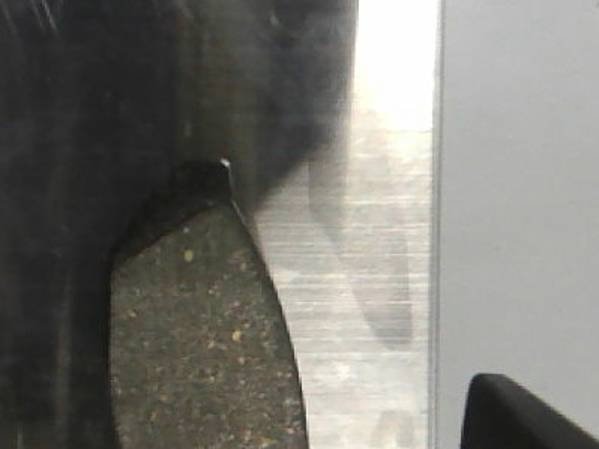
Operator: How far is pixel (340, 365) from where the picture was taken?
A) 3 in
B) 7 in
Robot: B)
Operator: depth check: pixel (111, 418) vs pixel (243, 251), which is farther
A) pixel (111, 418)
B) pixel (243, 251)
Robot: A)
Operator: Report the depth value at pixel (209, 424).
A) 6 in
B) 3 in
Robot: A)
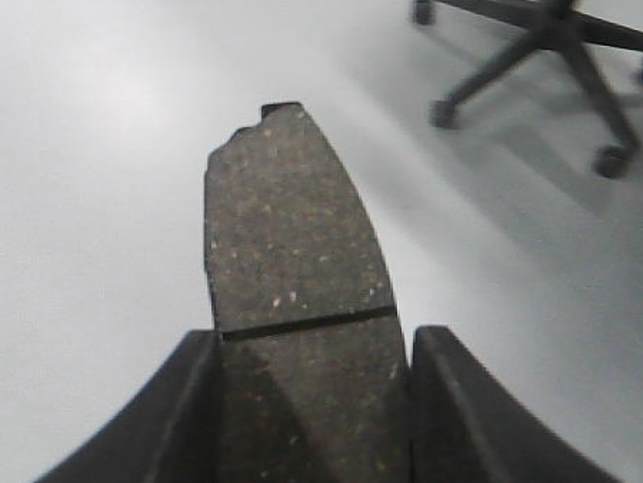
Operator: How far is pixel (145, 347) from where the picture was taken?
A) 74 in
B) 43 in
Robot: B)
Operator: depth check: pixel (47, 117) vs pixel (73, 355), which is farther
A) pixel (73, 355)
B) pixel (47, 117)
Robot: B)
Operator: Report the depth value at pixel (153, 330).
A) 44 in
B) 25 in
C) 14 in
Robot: A)
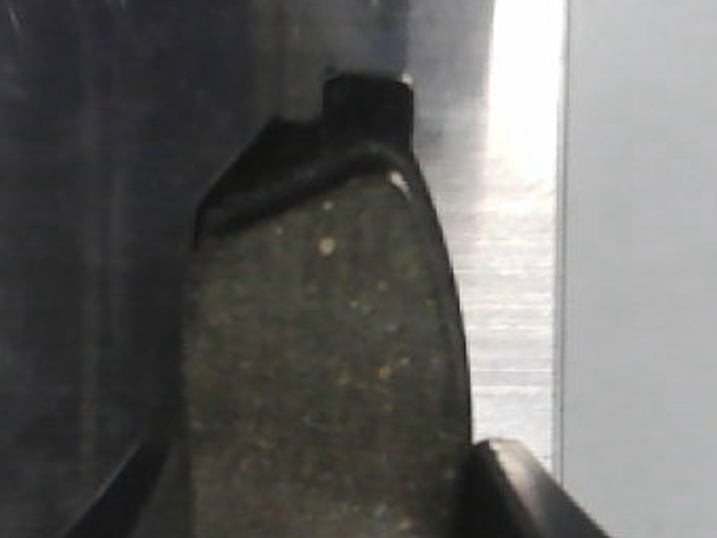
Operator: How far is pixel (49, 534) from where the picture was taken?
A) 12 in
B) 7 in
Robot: B)
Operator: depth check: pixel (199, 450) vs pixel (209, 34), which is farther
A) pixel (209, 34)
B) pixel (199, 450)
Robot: A)
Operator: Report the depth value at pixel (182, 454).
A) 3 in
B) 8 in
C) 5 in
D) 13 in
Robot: C)
